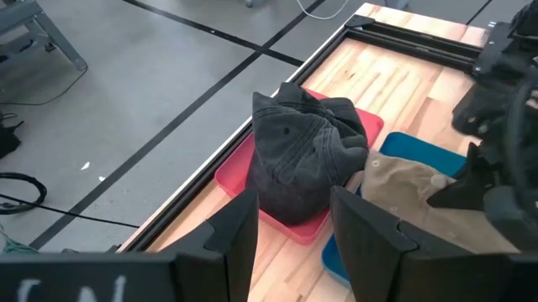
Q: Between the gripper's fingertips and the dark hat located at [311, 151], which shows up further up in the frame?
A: The dark hat located at [311, 151] is further up in the frame.
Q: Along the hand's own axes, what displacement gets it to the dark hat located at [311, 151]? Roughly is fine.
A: Move the gripper 5cm right, 7cm down and 27cm forward.
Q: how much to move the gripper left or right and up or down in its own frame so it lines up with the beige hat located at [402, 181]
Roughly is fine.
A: Go 15cm right and 9cm down.
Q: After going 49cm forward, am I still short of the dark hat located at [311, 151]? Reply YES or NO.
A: NO
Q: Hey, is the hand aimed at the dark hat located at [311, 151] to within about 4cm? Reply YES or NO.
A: NO
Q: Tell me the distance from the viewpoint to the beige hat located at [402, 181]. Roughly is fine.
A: Roughly 33cm from the viewpoint.
